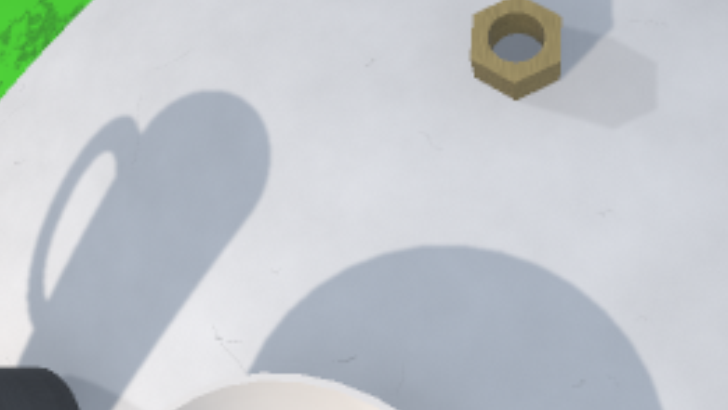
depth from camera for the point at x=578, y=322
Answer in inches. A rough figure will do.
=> It's 10 in away.
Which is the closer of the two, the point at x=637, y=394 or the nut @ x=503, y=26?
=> It looks like the point at x=637, y=394 is nearer.
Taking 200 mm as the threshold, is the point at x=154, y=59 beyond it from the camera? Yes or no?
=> yes
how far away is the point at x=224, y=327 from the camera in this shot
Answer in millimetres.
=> About 303 mm.
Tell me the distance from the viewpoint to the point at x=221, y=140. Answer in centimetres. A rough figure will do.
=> Close to 33 cm.
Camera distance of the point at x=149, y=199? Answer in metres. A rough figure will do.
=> The camera is 0.33 m from the point at x=149, y=199.
